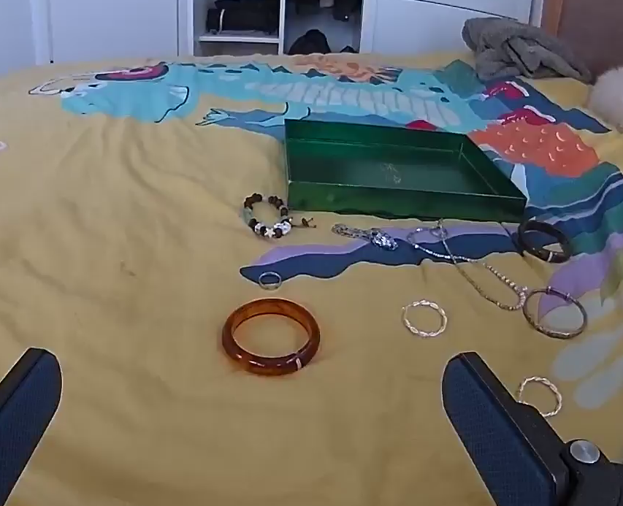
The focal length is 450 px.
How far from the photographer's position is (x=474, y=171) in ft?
2.123

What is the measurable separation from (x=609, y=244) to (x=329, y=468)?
0.434 m

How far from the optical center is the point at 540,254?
46.4 centimetres

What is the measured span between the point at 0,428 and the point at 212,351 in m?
0.265

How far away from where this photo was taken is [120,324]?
33.2 cm

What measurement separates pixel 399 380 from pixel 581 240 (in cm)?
33.7

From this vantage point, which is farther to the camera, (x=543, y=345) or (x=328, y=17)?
(x=328, y=17)

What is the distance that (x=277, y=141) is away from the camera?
65.8 centimetres

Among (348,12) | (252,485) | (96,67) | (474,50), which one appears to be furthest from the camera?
(348,12)

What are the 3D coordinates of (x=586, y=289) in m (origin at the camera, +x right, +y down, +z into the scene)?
(0.295, 0.043, 0.414)

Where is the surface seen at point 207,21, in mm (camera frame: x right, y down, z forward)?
(-446, -1035, 1784)

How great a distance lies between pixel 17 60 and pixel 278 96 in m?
2.111

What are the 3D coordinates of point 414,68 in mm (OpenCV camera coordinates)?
(326, -552, 1265)

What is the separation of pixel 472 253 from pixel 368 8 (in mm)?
1486

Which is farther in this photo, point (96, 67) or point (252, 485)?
point (96, 67)

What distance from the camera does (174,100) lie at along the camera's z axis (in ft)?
2.644

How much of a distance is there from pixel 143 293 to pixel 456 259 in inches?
12.24

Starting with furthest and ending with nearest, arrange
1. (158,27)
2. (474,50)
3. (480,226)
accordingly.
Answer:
(158,27), (474,50), (480,226)

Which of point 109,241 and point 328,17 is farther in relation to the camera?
point 328,17

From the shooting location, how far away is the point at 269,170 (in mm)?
580

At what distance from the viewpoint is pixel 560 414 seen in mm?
294

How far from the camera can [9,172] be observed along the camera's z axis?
20.27 inches

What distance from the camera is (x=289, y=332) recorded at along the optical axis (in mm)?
353
